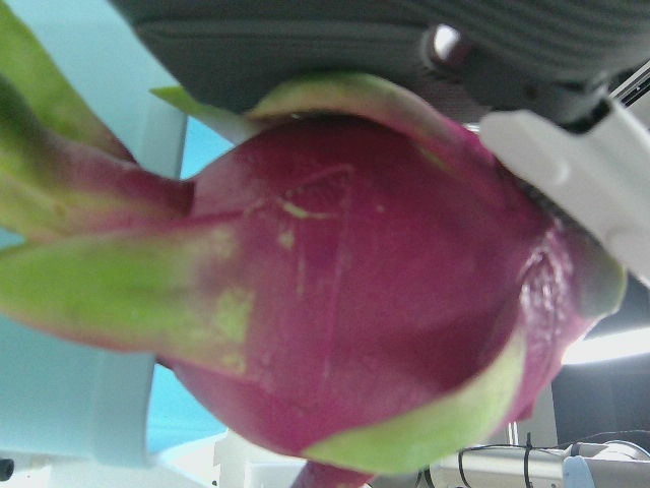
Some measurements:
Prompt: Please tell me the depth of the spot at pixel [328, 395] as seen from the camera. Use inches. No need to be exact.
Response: It's about 4 in away.

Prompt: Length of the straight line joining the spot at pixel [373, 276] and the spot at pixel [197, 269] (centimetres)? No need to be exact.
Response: 4 cm

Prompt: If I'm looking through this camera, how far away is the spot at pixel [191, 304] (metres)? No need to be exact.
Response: 0.10 m, roughly.

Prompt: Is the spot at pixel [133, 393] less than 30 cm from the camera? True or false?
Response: True

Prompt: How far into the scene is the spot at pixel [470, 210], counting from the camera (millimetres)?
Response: About 93 mm from the camera.

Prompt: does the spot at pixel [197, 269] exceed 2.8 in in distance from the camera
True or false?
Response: True

